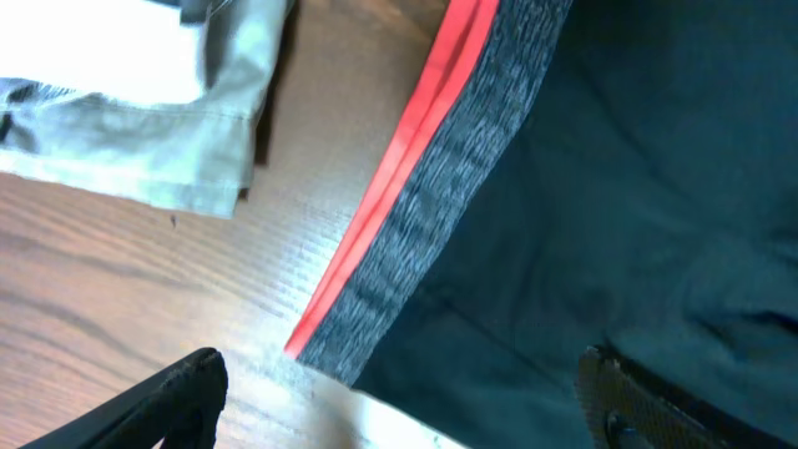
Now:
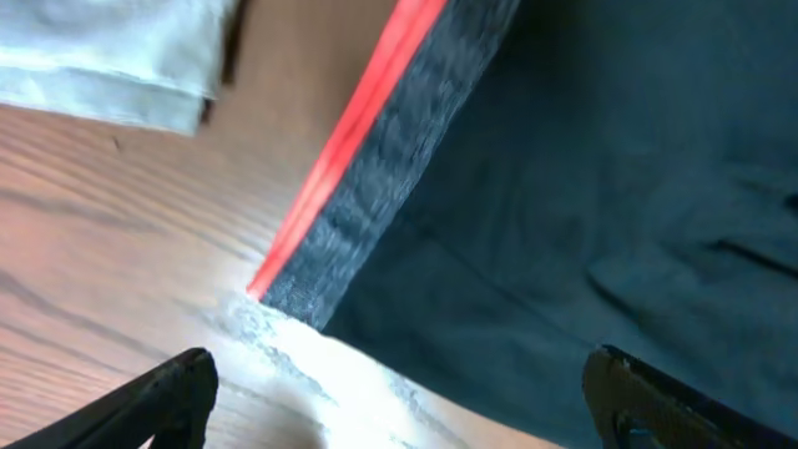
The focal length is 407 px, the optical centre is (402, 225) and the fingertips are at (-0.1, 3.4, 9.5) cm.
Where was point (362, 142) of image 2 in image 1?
[384, 220]
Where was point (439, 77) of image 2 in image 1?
[458, 157]
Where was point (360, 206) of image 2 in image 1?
[384, 278]
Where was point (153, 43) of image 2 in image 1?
[191, 154]
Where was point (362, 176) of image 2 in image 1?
[385, 251]
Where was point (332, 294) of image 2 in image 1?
[359, 357]
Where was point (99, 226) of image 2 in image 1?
[161, 287]
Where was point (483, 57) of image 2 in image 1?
[502, 137]
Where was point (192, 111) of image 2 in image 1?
[231, 198]
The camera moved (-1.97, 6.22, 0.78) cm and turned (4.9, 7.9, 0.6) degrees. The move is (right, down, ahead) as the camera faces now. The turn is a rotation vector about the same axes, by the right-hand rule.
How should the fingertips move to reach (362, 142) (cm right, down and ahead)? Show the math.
Same point in image 1: (384, 220)
Lens distortion: small
With the camera's turn undone = (384, 220) rotated by (-4.9, -7.9, -0.6) degrees = (327, 256)
Shift in y = 256 - 142 = 114 px
Pixels from centre = 256 - 225 = 31 px
Depth = (focal length × move down - pixels from centre × move ahead) / shift = (407 × 6.22 - 31 × 0.78) / 114 = (2531.54 - 24.18) / 114 = 2507.36 / 114 = 22.0 cm
Right of the camera = (x - centre x) × depth / focal length = (362 - 402) × 22.0 / 407 = -2.2 cm
Down from the camera = (y - centre y) × depth / focal length = (142 - 225) × 22.0 / 407 = -4.5 cm
Offset = (right, down, depth) - fingertips = (-2.2, -4.5, 22.0) - (-0.1, 3.4, 9.5) = (-2.1, -7.9, 12.5) cm
If I closed now, would that point be between the fingertips? no
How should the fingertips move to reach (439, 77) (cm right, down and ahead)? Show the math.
Same point in image 1: (458, 157)
Lens distortion: small
With the camera's turn undone = (458, 157) rotated by (-4.9, -7.9, -0.6) degrees = (401, 193)
Shift in y = 193 - 77 = 116 px
Pixels from centre = 193 - 225 = -32 px
Depth = (focal length × move down - pixels from centre × move ahead) / shift = (407 × 6.22 - (-32) × 0.78) / 116 = (2531.54 - (-24.96)) / 116 = 2556.5 / 116 = 22.0 cm
Right of the camera = (x - centre x) × depth / focal length = (439 - 402) × 22.0 / 407 = 2.0 cm
Down from the camera = (y - centre y) × depth / focal length = (77 - 225) × 22.0 / 407 = -8.0 cm
Offset = (right, down, depth) - fingertips = (2.0, -8.0, 22.0) - (-0.1, 3.4, 9.5) = (2.1, -11.4, 12.5) cm
If I closed now, would that point be between the fingertips? no
